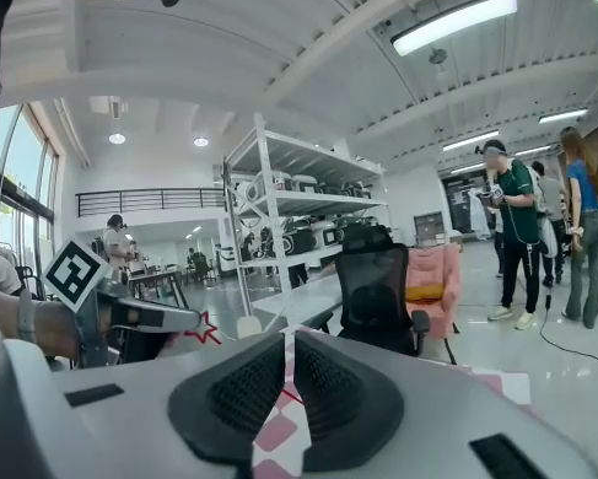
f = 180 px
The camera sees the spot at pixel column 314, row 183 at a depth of 1.71 m.
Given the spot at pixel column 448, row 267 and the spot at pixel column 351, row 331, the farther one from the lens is the spot at pixel column 448, row 267.
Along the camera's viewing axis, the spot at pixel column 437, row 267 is 1.55 m out.
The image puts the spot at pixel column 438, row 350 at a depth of 1.18 m.
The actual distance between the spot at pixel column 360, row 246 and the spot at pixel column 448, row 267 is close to 0.94 m.
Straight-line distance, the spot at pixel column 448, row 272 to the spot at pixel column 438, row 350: 0.68 m.
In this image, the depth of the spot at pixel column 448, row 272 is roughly 1.41 m.
